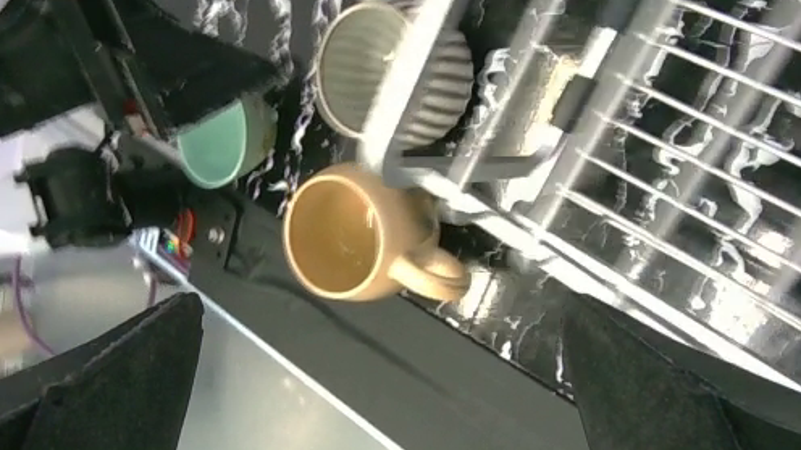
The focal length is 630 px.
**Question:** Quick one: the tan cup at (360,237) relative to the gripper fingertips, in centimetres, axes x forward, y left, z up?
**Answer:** 33.1, 1.8, 0.7

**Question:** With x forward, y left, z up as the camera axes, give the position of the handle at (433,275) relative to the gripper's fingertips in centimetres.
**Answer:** 25.6, -3.1, -1.5

